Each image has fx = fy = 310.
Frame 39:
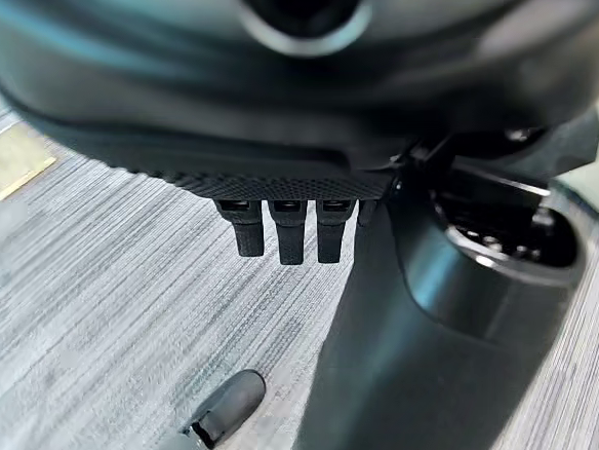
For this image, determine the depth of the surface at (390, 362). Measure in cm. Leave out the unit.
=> 6.9
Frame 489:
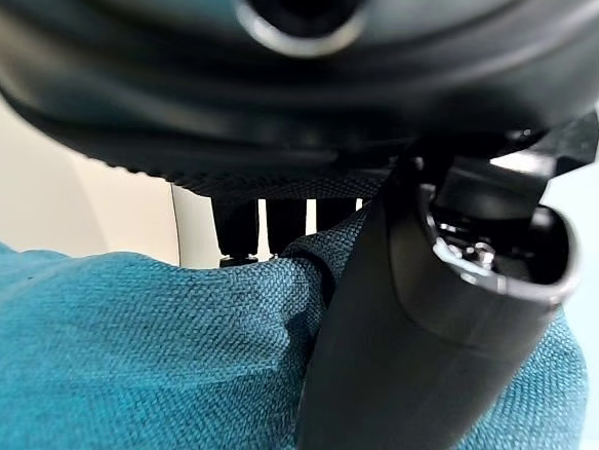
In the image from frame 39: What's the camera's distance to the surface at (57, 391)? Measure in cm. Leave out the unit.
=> 54.6
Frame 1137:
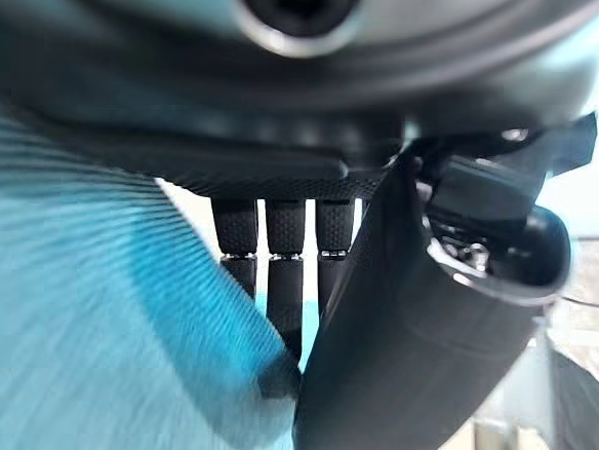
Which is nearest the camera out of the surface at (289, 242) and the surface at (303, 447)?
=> surface at (303, 447)
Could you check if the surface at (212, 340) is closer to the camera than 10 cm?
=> Yes.
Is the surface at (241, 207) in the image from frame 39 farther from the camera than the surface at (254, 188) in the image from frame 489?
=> Yes.
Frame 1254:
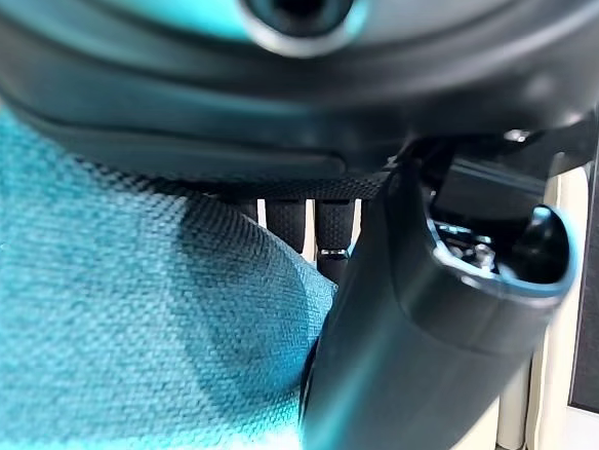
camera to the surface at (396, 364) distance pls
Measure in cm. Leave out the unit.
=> 6.6
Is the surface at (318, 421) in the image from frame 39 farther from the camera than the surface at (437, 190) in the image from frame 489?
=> Yes.
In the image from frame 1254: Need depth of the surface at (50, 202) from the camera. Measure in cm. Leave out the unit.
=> 6.5
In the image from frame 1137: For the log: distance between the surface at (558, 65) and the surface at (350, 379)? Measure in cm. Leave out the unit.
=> 7.3
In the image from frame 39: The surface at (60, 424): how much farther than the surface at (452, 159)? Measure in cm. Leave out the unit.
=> 46.7
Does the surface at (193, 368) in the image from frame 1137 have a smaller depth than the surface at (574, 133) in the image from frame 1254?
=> No.
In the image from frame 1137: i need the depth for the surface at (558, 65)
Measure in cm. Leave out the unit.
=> 4.4
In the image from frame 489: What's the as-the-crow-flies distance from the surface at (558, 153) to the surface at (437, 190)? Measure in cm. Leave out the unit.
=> 2.5
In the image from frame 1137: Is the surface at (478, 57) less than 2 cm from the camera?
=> No.
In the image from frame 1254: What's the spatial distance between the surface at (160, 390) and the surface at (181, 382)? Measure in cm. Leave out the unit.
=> 0.4
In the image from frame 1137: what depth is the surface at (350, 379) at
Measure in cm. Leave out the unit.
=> 7.3
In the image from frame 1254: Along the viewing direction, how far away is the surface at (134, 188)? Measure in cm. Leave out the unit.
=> 7.1
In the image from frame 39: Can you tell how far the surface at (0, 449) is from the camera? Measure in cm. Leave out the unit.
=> 51.3
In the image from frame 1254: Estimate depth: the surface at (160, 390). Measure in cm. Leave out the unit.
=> 7.1
